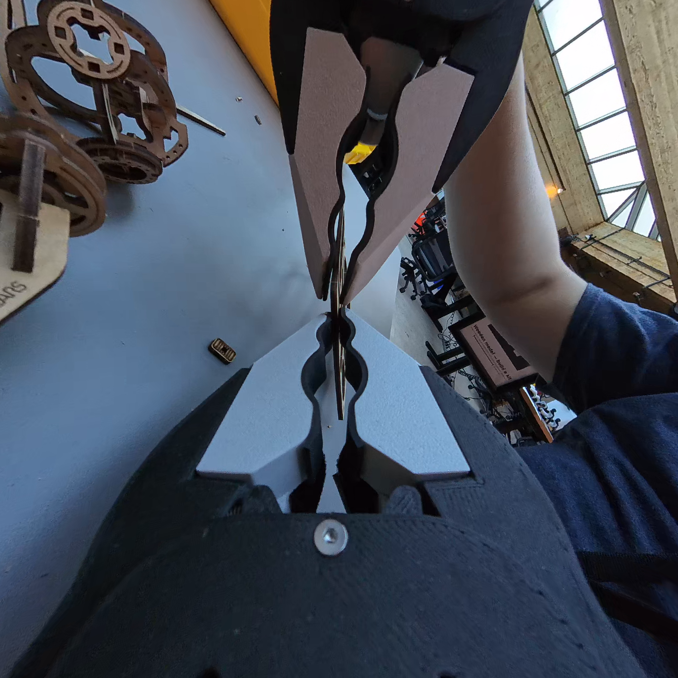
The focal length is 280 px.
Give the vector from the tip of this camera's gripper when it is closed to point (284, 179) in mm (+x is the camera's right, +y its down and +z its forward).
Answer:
(-56, -149, 139)

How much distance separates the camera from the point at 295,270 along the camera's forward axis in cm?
23.2

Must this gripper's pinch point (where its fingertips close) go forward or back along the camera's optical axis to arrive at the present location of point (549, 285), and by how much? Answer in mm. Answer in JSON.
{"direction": "forward", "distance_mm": 141}

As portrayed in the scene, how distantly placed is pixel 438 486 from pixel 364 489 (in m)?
0.12

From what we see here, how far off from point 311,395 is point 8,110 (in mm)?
160

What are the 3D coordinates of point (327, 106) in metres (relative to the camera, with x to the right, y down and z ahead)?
(-0.005, -0.090, 0.111)

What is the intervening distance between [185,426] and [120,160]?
114 mm

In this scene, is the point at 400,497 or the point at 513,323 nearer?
the point at 400,497

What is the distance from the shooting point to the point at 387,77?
131mm

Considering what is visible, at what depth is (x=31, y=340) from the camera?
0.09 meters

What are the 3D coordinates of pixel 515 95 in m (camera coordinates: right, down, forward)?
(0.121, -0.166, 0.194)

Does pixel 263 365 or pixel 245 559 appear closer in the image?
pixel 245 559

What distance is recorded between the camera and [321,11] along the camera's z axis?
0.10m

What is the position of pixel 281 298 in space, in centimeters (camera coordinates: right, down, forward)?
(-4.1, -2.8, 20.1)

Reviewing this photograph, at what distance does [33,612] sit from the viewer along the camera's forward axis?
67 mm

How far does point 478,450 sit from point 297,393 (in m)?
0.05

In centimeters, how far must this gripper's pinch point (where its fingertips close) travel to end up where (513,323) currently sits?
25.9

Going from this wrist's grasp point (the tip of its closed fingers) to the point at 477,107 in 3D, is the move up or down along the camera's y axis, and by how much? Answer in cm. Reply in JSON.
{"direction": "up", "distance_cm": 7.5}

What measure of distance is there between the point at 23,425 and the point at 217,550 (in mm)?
74

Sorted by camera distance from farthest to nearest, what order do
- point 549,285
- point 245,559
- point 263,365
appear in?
point 549,285 → point 263,365 → point 245,559

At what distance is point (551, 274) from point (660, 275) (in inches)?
269.86

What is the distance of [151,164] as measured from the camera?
0.12 m

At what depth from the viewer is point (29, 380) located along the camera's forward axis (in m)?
0.08

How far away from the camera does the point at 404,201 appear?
0.12 meters

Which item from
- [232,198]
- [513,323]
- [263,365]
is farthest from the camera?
[513,323]

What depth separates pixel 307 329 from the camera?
116 mm
